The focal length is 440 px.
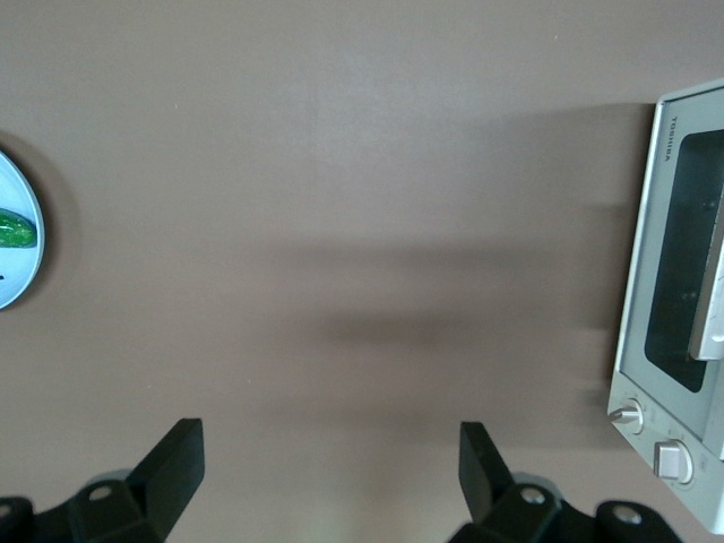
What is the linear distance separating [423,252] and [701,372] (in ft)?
0.94

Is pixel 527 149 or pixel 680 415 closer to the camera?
pixel 680 415

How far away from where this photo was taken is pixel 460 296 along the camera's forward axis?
0.52 metres

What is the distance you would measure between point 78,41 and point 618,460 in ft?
2.70

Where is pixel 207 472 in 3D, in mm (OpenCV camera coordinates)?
(-217, 272, 588)

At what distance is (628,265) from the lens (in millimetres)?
505

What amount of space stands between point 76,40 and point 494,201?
50.2 cm

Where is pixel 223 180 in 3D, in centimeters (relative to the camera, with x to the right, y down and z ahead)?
(-16.7, -10.7, 50.6)

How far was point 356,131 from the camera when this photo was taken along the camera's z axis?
488 mm

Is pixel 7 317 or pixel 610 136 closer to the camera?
pixel 610 136

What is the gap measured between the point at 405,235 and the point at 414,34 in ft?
0.71

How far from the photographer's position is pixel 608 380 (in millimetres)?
536

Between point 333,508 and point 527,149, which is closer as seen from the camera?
point 527,149

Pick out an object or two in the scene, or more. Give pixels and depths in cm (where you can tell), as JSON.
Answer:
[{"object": "door", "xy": [680, 260], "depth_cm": 43.2}, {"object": "handle", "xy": [713, 306]}]

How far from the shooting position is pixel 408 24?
0.46m

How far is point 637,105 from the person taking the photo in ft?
1.54

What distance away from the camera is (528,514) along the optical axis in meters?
0.09

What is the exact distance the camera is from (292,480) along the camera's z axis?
58.5cm
